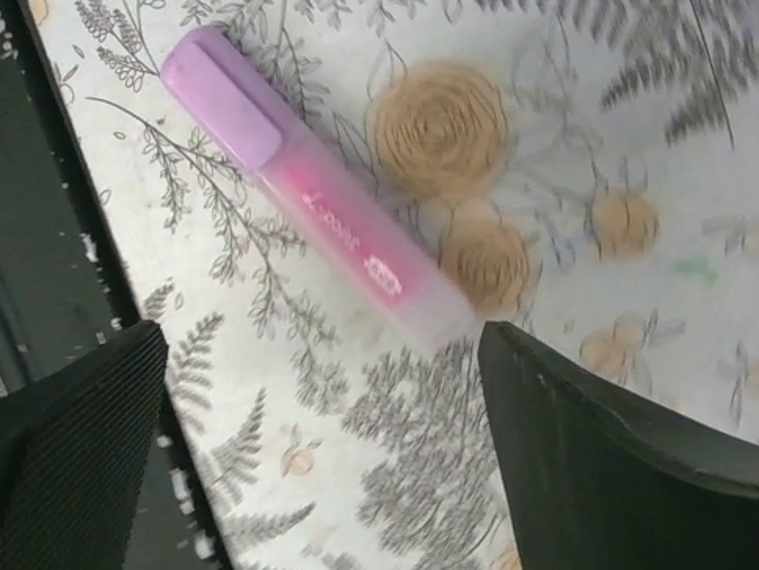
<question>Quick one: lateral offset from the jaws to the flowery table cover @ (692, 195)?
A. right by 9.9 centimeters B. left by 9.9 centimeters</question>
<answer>A.</answer>
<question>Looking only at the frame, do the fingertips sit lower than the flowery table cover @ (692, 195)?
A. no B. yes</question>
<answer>B.</answer>
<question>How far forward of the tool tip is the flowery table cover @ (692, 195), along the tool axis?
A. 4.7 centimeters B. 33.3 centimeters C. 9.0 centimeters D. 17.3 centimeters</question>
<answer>A.</answer>
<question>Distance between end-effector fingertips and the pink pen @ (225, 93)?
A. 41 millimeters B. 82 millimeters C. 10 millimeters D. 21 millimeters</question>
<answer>B.</answer>
